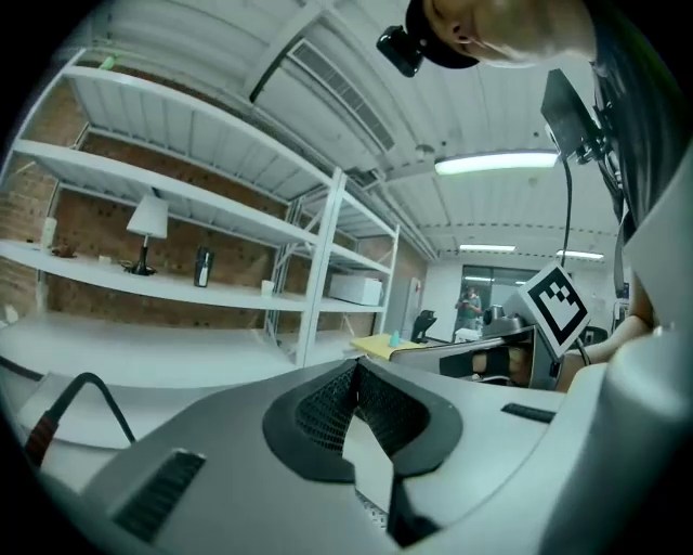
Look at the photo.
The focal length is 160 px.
- How far back from the lens is point <498, 275>?
- The camera is 13.0 feet from point <498, 275>.
- Point <402, 136>: more than 2 feet from the lens or not? (yes/no)
- Yes.
- Is point <332, 285> more distant from the camera than 10 feet? (yes/no)
- No.
- Find the distance between point <237, 229> and the camera.
- Roughly 3.4 feet from the viewpoint.
- I want the one farther from the camera, point <274, 336> or point <383, 227>.
- Point <383, 227>, by depth.
- Would you say point <231, 280> sits under 6.2 feet away from the camera? (yes/no)
- Yes.
